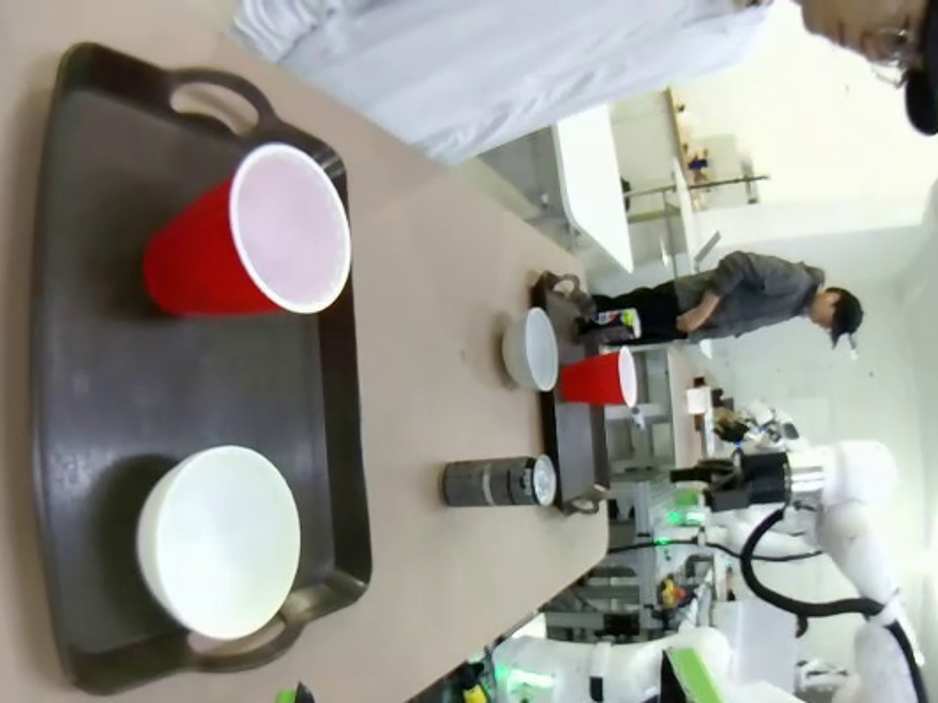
**Question:** How much is the width of the black can?
1: 4.8 centimeters 2: 7.3 centimeters
**Answer:** 1: 4.8 centimeters

**Question:** Camera-to-white bowl range?
1: 57.8 centimeters 2: 37.4 centimeters
**Answer:** 2: 37.4 centimeters

